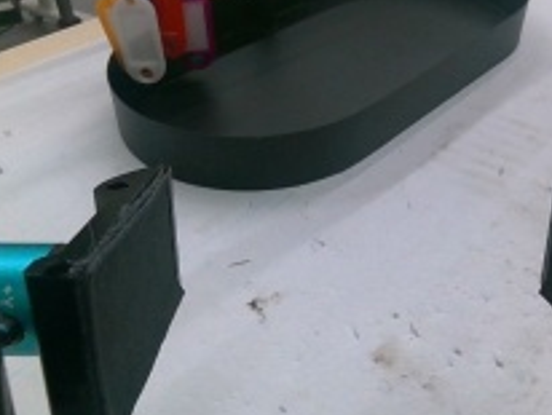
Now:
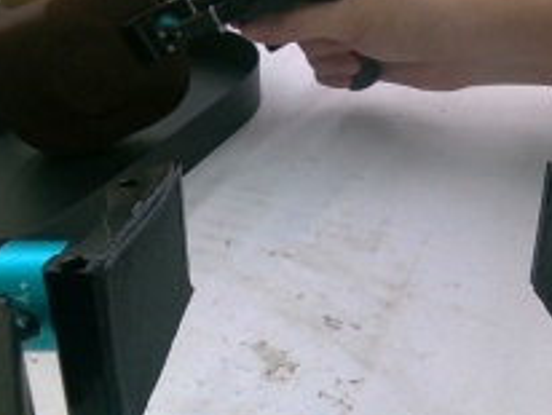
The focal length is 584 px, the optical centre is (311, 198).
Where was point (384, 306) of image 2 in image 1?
out of view
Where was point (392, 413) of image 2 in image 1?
out of view
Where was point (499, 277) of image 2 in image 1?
out of view
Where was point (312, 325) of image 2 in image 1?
out of view
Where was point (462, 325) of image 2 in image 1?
out of view
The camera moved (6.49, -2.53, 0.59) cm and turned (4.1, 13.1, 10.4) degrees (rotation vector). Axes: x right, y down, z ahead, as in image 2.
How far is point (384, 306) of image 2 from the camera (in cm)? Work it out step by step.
Match in image 1: out of view, so can't triangulate
Depth ≈ 25.4 cm
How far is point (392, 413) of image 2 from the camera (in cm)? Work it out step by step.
Match in image 1: out of view, so can't triangulate
Depth ≈ 21.1 cm
